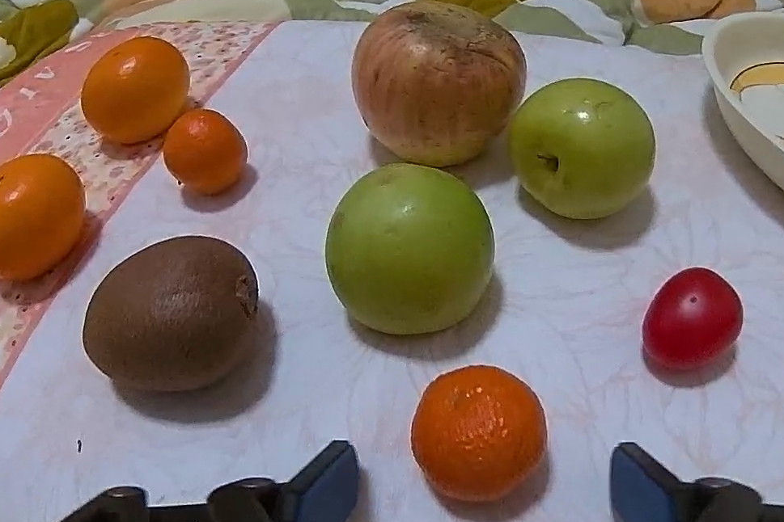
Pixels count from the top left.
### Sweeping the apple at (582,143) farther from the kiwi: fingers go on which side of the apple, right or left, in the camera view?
Left

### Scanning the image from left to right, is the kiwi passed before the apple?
Yes

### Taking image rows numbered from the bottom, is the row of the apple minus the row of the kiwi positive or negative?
Positive

